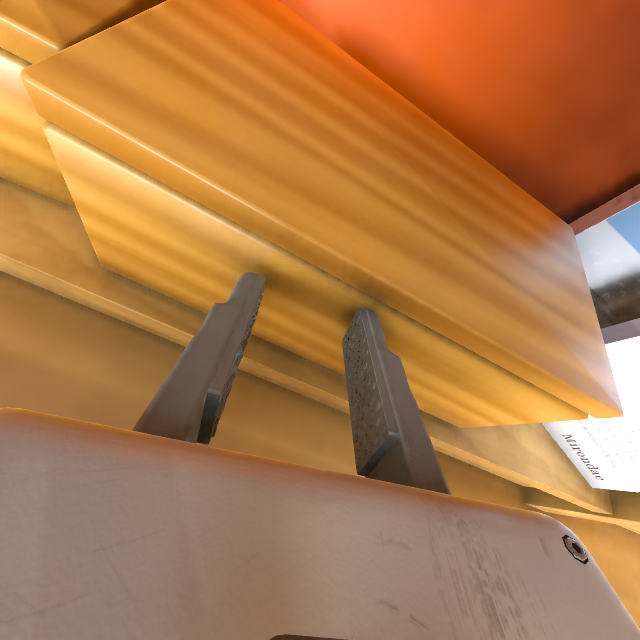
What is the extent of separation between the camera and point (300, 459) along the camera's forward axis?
26.9 centimetres

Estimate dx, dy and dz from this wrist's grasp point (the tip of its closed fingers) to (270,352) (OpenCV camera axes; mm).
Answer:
(-29, 33, 55)

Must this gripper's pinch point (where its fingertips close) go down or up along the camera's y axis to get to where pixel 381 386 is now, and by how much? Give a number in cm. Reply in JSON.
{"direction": "down", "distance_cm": 3.1}

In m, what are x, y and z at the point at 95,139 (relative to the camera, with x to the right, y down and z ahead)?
(-0.077, -0.062, 0.097)

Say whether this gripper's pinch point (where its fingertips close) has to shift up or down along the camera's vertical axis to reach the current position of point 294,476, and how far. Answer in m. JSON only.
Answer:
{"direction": "down", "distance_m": 0.035}

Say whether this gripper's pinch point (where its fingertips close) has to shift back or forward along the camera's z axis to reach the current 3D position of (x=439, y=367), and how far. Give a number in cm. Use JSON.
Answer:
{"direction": "forward", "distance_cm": 2.0}

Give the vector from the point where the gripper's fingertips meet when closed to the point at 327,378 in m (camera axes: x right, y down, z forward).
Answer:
(0.012, 0.054, 0.066)

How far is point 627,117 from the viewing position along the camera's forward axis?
0.828 feet

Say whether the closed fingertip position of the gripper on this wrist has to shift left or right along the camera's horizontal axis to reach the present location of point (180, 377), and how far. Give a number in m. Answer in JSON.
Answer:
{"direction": "left", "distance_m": 0.027}

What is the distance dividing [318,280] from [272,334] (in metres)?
0.075

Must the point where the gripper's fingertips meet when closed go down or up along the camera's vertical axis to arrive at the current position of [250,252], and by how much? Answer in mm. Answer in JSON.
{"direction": "up", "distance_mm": 20}

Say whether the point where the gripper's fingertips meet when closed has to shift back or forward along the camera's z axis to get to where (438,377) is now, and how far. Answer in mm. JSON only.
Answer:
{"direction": "forward", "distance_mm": 31}

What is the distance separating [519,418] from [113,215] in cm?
26.8

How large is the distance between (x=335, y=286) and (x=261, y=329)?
3.09 inches

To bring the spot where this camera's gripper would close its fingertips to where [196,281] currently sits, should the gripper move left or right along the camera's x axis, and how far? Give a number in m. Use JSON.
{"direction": "left", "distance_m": 0.063}

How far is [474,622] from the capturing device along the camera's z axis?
0.037m

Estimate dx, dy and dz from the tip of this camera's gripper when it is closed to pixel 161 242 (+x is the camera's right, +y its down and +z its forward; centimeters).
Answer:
(-7.0, -2.7, -0.9)

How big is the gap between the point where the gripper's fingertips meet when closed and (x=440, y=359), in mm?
81

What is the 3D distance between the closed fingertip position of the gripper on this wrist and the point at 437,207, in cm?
8.9

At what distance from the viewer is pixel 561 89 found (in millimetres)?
249
